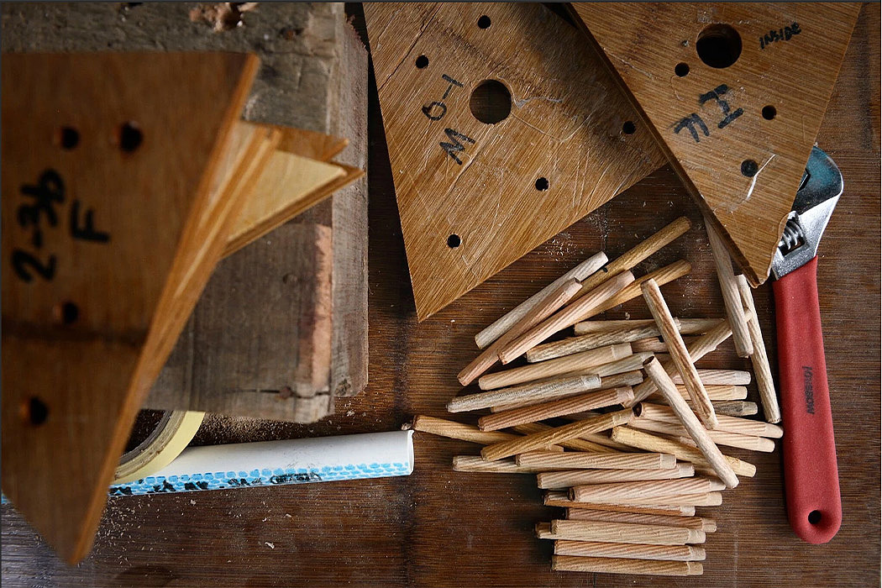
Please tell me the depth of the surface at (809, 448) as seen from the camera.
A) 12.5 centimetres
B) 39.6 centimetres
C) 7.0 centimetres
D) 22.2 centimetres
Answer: B)
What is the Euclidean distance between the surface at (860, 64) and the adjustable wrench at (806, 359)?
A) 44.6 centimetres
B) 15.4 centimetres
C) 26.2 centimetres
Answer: B)
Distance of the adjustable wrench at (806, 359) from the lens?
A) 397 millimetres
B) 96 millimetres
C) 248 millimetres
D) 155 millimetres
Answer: A)
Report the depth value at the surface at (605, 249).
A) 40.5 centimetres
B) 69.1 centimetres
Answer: A)
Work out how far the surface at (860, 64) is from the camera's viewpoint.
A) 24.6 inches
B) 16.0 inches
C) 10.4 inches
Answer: B)
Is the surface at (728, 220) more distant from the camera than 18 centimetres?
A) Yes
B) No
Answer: A)
